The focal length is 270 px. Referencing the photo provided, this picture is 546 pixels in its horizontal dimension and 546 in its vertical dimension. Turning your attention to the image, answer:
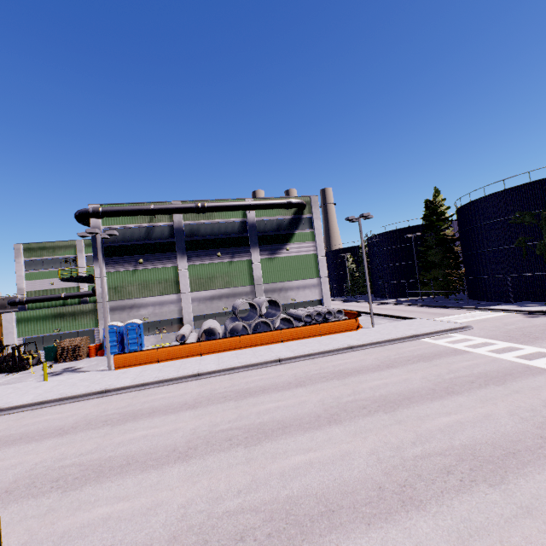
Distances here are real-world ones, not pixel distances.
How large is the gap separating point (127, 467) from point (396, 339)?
56.2 ft

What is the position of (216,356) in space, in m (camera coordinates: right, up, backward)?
(-4.15, -6.09, -19.98)

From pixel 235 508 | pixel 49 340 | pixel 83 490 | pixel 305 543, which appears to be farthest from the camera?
pixel 49 340

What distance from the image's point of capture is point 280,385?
13.5 metres

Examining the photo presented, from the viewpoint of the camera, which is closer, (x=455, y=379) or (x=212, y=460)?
(x=212, y=460)

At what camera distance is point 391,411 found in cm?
972

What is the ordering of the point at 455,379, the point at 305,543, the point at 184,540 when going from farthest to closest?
the point at 455,379, the point at 184,540, the point at 305,543

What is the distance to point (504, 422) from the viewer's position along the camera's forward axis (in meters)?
8.29

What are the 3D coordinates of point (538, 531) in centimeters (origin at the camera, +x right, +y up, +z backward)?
(479, -465, -492)

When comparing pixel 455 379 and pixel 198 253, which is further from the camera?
pixel 198 253

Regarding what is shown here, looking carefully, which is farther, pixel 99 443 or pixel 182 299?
pixel 182 299

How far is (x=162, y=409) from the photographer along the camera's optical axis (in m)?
12.1

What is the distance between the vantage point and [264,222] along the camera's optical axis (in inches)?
1259

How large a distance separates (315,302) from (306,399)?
21550mm

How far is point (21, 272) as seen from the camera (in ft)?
130

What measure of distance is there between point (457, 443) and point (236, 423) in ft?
23.0

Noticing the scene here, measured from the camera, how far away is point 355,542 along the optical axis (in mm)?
5102

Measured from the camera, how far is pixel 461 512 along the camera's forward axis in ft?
17.9

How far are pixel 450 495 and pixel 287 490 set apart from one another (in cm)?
357

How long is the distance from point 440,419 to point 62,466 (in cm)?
1220

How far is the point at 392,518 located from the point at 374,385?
702 centimetres

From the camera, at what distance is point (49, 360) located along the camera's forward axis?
25156 millimetres

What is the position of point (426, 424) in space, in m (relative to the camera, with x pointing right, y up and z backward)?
(4.86, -4.81, -8.67)
